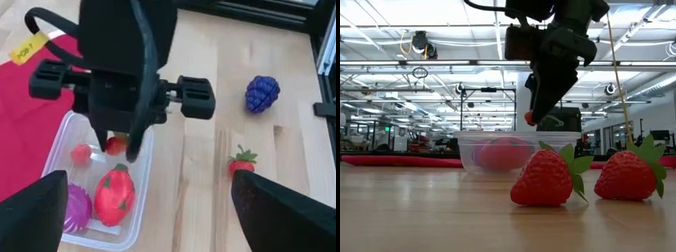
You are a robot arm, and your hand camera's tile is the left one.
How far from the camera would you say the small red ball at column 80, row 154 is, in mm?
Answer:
410 millimeters
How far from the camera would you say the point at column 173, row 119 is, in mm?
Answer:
496 millimeters
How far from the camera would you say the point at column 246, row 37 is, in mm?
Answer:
642 millimeters
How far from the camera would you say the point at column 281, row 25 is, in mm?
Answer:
673 millimeters
